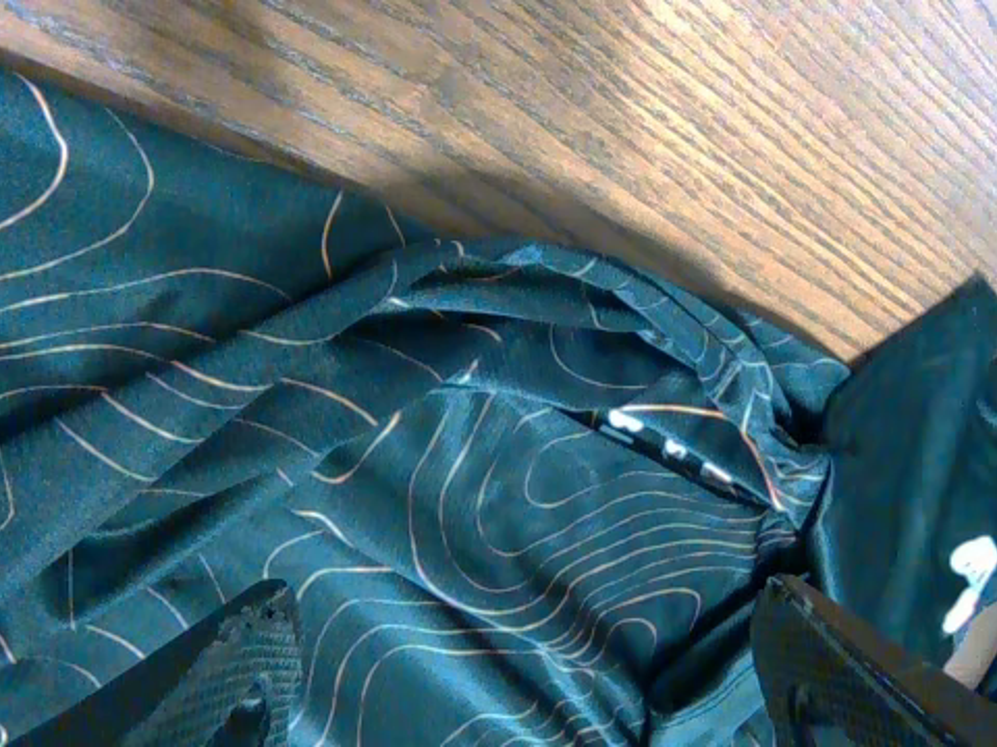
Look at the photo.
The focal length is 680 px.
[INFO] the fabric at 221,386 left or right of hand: left
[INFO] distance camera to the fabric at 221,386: 16.0cm
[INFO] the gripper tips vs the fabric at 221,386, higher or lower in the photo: lower
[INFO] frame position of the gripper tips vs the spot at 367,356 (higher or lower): lower
